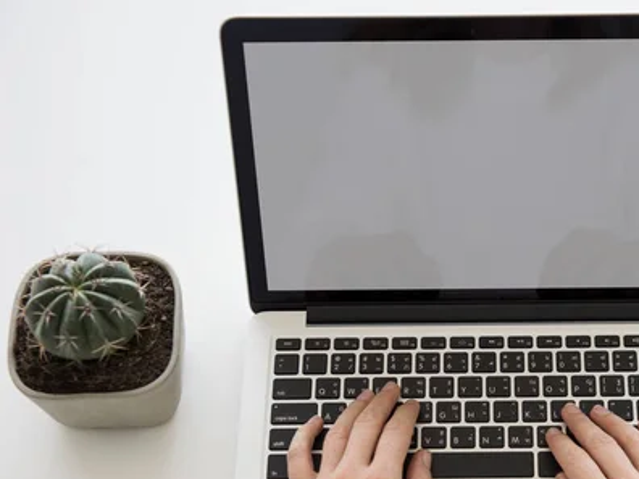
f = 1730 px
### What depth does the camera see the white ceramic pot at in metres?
1.099 m.

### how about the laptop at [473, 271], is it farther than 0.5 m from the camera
Yep.

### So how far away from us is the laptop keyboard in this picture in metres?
1.135 m.

